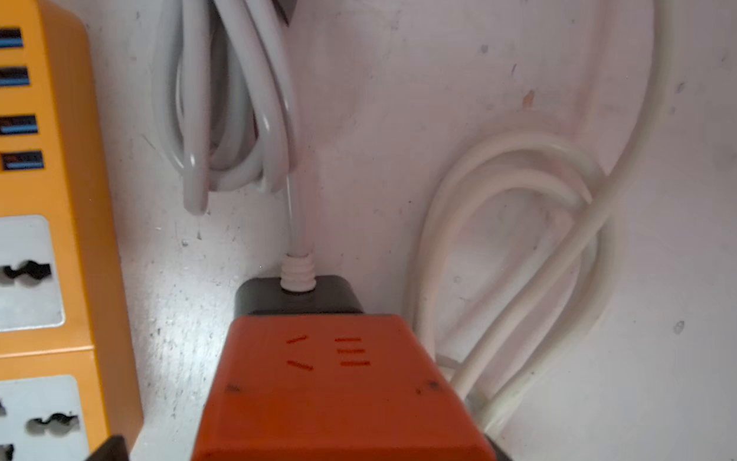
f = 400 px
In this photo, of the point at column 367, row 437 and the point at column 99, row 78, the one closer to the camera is the point at column 367, row 437.
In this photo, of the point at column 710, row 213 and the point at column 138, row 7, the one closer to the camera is the point at column 138, row 7.
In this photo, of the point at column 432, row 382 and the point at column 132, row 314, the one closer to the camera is the point at column 432, row 382.
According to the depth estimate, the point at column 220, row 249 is 5.8 inches from the camera.
